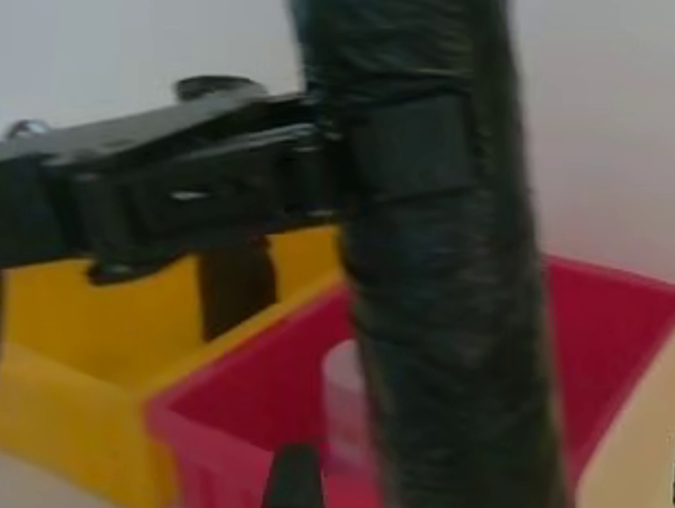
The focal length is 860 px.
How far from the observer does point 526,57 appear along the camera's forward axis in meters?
0.523

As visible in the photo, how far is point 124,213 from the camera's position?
0.173m

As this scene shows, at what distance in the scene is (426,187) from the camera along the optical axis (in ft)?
0.537

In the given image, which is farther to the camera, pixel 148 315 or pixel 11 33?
pixel 11 33

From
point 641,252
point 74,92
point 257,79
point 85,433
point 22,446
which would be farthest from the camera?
point 74,92

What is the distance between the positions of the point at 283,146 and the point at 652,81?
37.7 cm

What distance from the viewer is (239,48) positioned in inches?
25.82

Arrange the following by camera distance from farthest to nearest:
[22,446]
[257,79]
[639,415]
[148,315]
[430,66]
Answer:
1. [257,79]
2. [148,315]
3. [22,446]
4. [639,415]
5. [430,66]

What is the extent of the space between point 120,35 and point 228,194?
60.0cm

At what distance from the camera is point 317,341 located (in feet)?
1.473

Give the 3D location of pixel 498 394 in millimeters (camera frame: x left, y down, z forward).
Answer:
(-34, 29, 176)

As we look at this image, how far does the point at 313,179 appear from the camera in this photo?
0.168 metres

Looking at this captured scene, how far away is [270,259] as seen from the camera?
1.760 ft

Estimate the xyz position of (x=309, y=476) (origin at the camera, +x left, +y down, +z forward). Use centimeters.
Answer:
(0.5, 4.1, 16.0)

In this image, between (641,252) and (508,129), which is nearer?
(508,129)

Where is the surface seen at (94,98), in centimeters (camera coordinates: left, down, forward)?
(20.5, -13.3, 77.1)

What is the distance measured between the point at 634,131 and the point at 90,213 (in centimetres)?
39.8

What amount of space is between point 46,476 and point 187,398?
0.113 metres

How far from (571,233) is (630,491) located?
0.226 metres

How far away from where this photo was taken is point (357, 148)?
0.166 meters

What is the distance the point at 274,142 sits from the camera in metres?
0.167

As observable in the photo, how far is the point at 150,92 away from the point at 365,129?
1.954ft

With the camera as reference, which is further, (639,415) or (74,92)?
(74,92)
